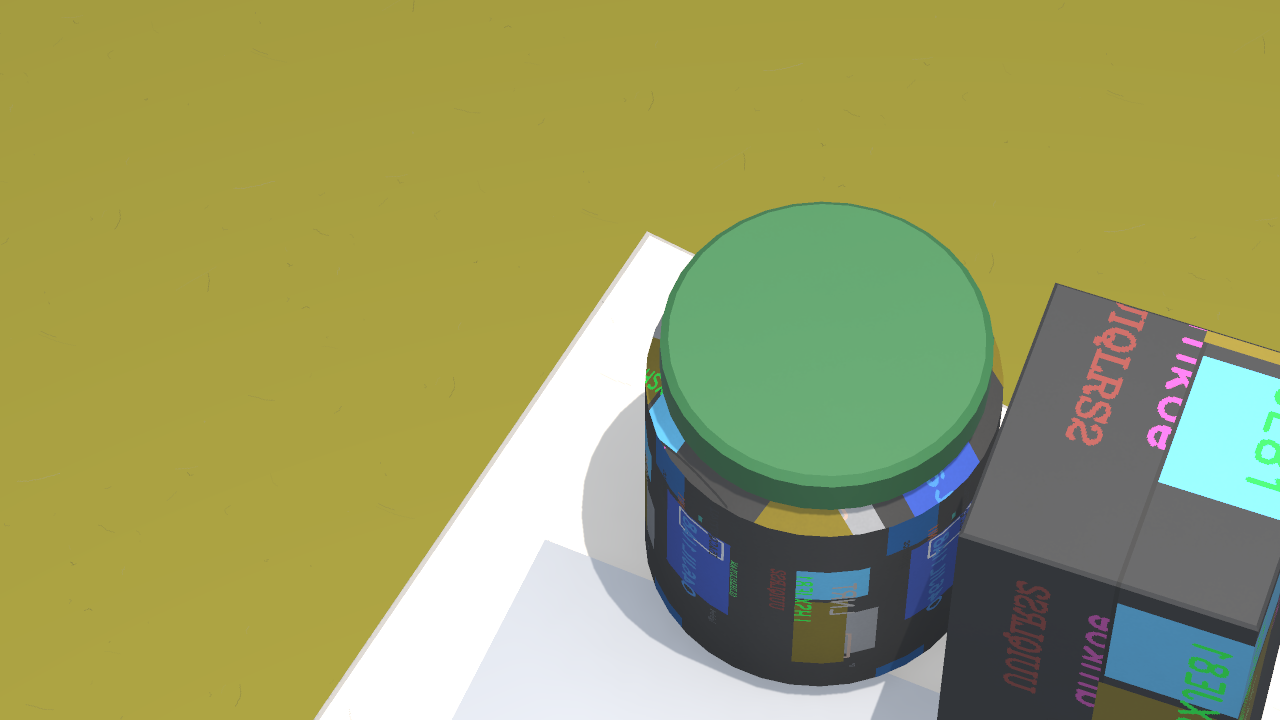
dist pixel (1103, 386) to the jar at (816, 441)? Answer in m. 0.11 meters
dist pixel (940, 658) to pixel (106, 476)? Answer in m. 0.91 meters
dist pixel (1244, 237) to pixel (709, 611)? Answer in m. 0.98 meters
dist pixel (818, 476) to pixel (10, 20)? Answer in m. 1.14 meters
